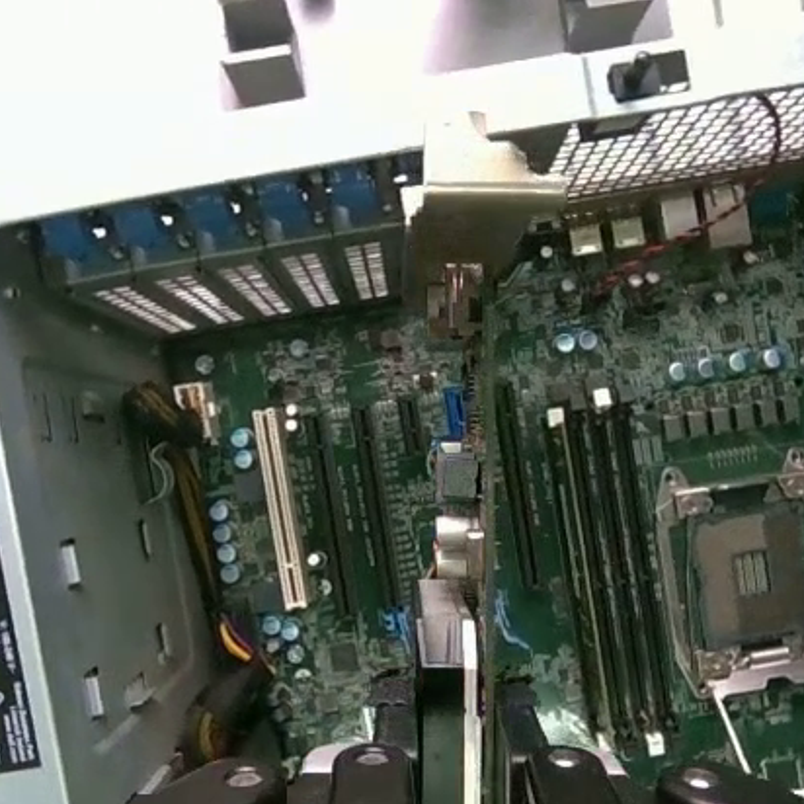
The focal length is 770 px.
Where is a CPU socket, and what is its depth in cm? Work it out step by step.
Location: (748, 545)
Endpoints: (736, 481), (768, 681)
Apparent span = sqrt((768 - 736)**2 + (681 - 481)**2) = 203 px
True span ~ 8.7 cm
Distance from the camera = focal length * true span / apparent span = 770 * 8.7 / 203 = 33.0 cm
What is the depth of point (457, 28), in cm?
34.9
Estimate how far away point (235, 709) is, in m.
0.276
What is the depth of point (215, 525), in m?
0.336
